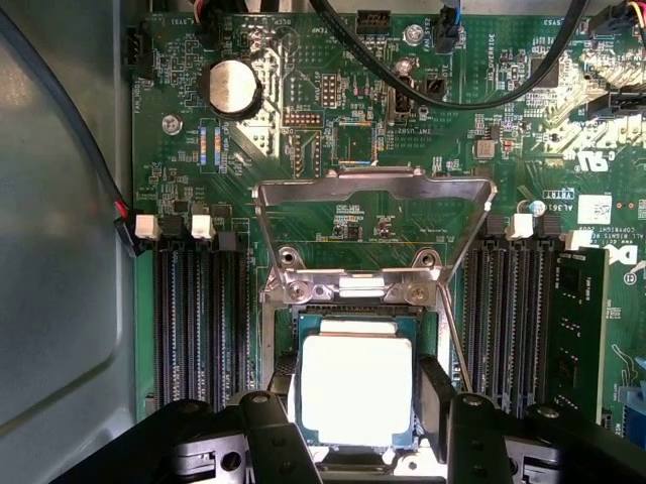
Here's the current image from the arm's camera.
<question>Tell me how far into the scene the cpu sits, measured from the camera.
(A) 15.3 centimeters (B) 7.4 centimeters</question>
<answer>A</answer>
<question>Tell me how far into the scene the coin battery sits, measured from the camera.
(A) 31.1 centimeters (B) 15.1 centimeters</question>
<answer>B</answer>
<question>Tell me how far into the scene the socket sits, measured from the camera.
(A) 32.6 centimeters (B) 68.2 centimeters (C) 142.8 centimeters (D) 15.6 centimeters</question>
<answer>D</answer>
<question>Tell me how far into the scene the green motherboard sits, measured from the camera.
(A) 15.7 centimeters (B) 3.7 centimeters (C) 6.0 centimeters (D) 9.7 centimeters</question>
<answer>A</answer>
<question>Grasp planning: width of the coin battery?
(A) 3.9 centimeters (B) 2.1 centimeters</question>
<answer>B</answer>
